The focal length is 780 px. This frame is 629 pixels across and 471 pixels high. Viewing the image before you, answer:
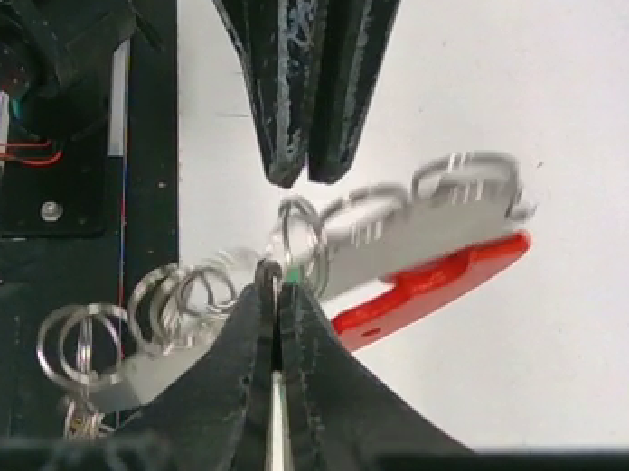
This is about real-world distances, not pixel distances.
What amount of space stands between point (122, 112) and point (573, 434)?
37.9 centimetres

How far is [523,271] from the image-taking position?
548 mm

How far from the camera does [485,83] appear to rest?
2.048ft

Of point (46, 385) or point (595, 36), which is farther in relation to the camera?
point (595, 36)

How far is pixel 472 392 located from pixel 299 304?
0.396m

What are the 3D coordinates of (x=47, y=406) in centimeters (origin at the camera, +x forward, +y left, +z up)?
(45.9, 15.8, -10.1)

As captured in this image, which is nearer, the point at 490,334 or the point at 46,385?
the point at 46,385

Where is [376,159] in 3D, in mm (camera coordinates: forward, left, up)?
(577, -45, 56)

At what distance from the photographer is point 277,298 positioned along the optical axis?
135 millimetres

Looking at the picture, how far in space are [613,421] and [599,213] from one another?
0.155 m

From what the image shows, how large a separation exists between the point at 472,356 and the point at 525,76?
250 mm

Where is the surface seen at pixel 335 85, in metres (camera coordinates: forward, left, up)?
(0.147, -0.004, 0.028)

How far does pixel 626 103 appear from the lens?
63.5 centimetres

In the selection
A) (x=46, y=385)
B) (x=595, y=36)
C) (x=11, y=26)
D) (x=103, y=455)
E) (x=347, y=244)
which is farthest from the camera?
(x=595, y=36)

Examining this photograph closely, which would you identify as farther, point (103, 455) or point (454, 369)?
point (454, 369)

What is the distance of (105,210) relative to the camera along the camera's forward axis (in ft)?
1.708

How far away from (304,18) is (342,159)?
3.0 centimetres

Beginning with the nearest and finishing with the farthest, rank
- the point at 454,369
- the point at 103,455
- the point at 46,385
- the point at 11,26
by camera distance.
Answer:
the point at 103,455, the point at 11,26, the point at 46,385, the point at 454,369

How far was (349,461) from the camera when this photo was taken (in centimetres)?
7.1

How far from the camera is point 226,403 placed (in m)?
0.088

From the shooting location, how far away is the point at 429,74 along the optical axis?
62.1 centimetres

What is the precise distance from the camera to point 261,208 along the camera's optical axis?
544mm

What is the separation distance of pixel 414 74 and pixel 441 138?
0.062 m
